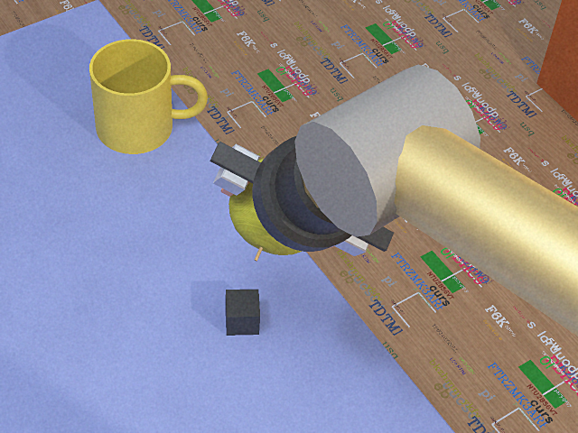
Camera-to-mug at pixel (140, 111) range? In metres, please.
1.17 m
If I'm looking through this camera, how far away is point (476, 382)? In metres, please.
1.88 m
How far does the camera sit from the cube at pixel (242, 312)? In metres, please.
1.06 m
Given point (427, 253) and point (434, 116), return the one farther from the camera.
point (427, 253)
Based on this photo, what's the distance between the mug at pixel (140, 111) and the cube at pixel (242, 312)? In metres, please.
0.24 m
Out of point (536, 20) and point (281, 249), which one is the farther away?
point (536, 20)
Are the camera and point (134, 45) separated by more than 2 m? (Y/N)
N
